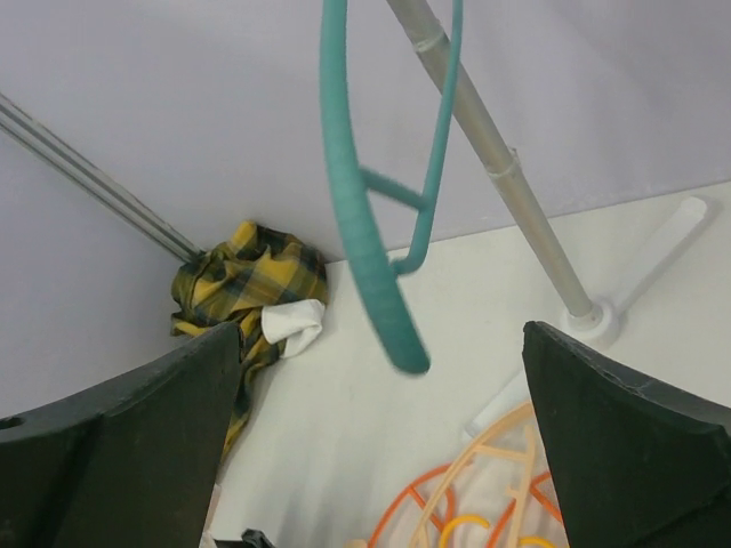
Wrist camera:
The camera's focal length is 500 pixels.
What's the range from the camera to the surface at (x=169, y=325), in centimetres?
93.2 centimetres
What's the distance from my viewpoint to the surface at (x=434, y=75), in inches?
12.6 inches
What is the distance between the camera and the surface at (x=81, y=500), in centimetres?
7.3 centimetres
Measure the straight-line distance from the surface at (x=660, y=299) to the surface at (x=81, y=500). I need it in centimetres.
55.9 centimetres
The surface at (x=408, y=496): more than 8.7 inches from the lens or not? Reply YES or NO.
YES
